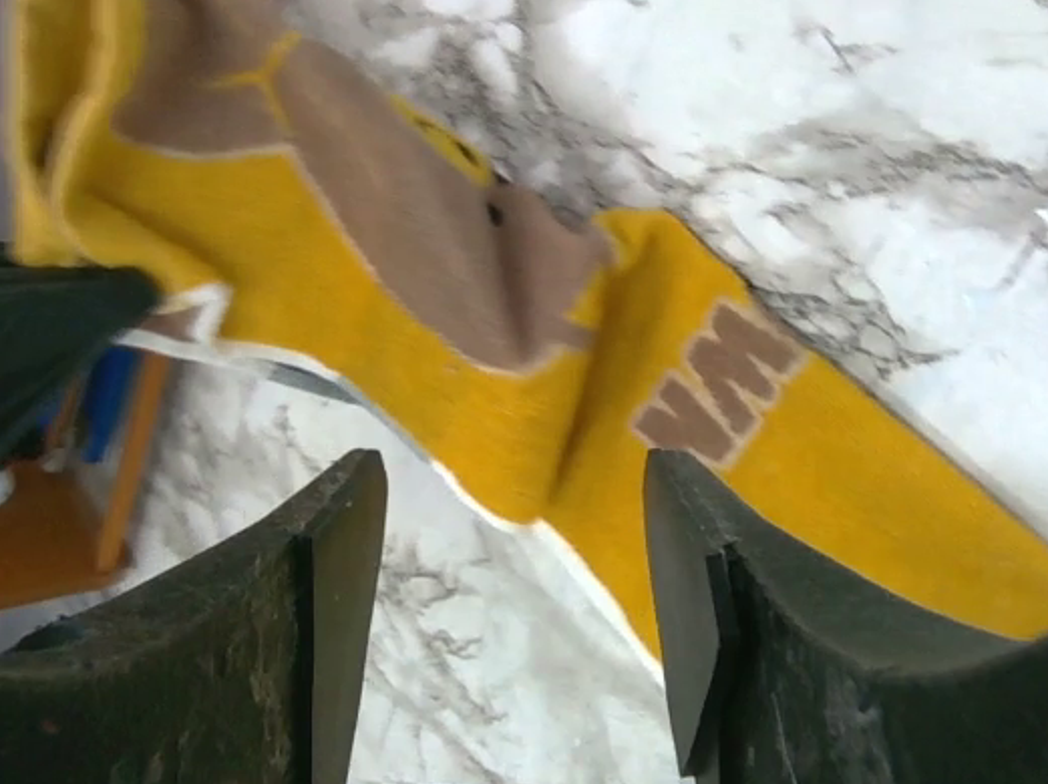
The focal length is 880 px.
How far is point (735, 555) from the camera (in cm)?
9.5
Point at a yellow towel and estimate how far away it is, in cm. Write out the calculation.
Pixel: (554, 346)
Edge pixels: (449, 470), (608, 212)
Span in the image = sqrt((608 - 449)^2 + (470 - 212)^2) = 303 px
Actual span: about 10.9 cm
Distance from the camera = focal length * actual span / span in the image = 880 * 10.9 / 303 = 31.7 cm
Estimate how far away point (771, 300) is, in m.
0.283
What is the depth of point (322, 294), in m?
0.282
